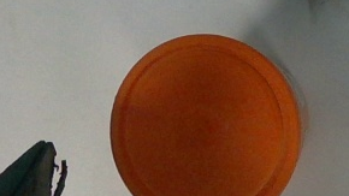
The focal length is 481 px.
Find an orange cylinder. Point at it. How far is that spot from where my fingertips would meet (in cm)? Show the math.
Where the fingertips would meet: pixel (228, 145), depth ≈ 10.0 cm
Orange cylinder: pixel (205, 131), depth ≈ 11.3 cm
Ahead = object depth − fingertip depth = 11.3 − 10.0 = 1.3 cm
Right of the fingertips ≈ -0.5 cm
Down from the fingertips ≈ -0.1 cm
Distance = √(ahead² + right² + down²) = √(1.3² + (-0.5)² + (-0.1)²) = 1.4 cm
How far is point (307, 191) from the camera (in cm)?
18.0
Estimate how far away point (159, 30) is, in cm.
20.1
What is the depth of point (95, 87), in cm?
20.4
